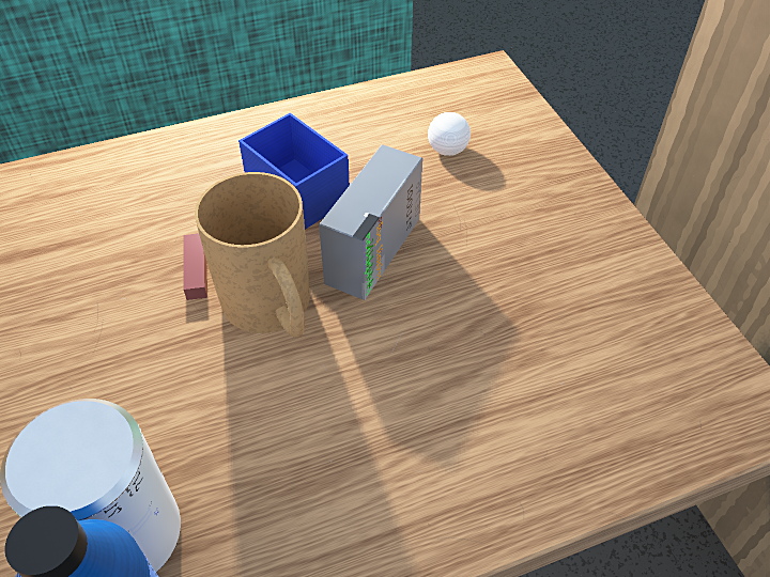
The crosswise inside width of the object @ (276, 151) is 2.0 in.
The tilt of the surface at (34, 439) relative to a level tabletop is 0 deg.
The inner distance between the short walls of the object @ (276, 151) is 2.9 in.
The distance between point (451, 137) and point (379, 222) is 6.4 in.
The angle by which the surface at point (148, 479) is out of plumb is 0 deg.
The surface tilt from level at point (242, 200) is 90 deg.
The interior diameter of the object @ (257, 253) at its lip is 2.8 in.
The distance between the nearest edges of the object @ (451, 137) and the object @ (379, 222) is 3.0 in.
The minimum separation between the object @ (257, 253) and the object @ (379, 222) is 0.4 in.
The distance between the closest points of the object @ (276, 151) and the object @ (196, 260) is 2.7 in.
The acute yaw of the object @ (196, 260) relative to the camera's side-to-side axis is 81 deg.
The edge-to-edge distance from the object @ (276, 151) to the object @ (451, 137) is 3.7 in.
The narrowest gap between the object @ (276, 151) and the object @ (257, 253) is 1.6 in.
